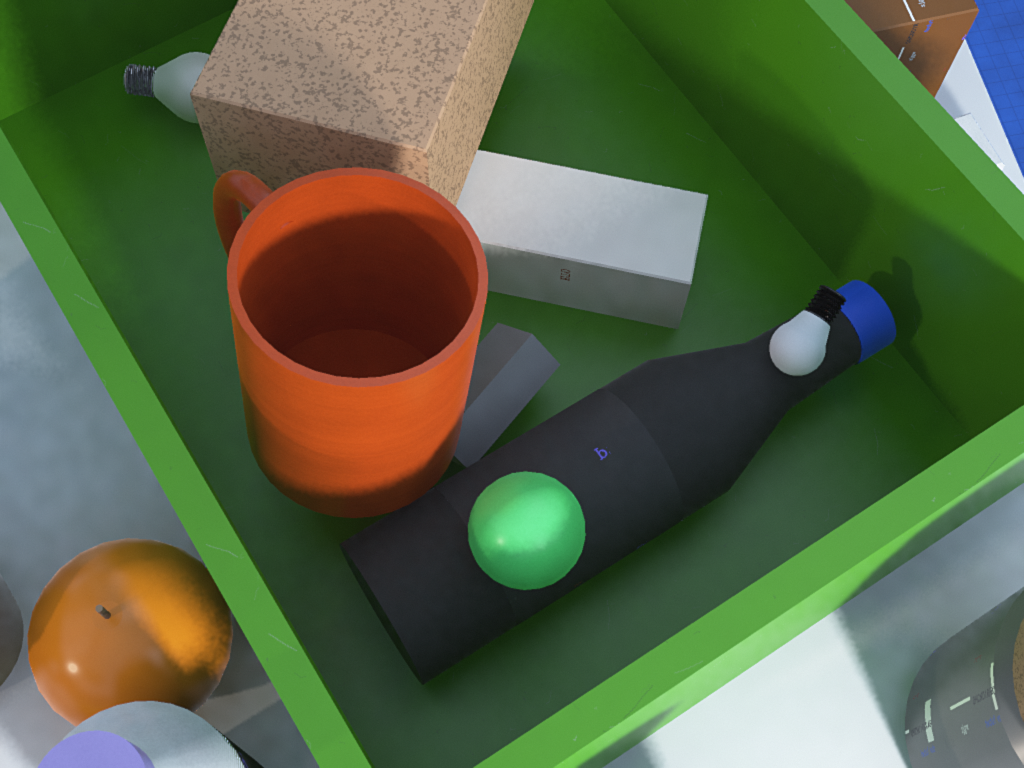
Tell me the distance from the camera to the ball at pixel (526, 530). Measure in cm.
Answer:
~42.2 cm
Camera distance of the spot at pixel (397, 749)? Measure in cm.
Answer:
~48.8 cm
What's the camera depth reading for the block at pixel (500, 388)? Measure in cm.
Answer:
~51.0 cm
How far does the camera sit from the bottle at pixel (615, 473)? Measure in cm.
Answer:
~47.0 cm
